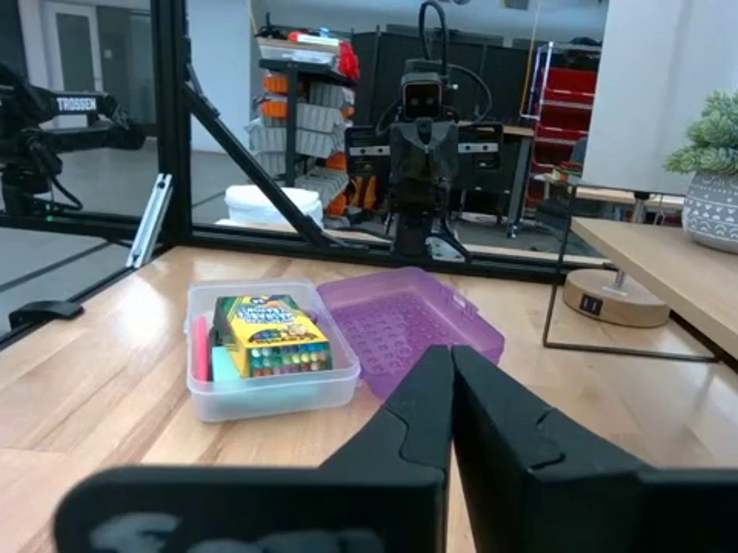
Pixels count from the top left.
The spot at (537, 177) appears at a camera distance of three hundred forty-six centimetres.
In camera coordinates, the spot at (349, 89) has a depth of two hundred eighty centimetres.
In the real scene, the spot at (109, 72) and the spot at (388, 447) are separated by five hundred thirty centimetres, point to point.
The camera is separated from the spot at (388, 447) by six centimetres.
